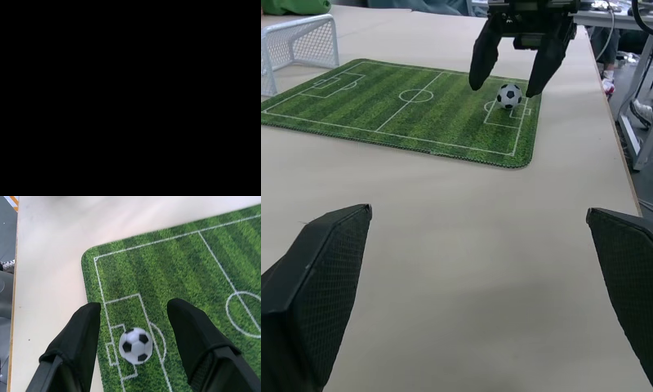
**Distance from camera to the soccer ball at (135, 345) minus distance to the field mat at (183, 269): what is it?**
about -4.1 centimetres

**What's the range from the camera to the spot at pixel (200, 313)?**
about 7.7 centimetres

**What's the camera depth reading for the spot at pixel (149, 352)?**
about 11.6 centimetres

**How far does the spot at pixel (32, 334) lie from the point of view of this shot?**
about 13.9 centimetres

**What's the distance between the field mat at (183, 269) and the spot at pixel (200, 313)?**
about 8.4 centimetres

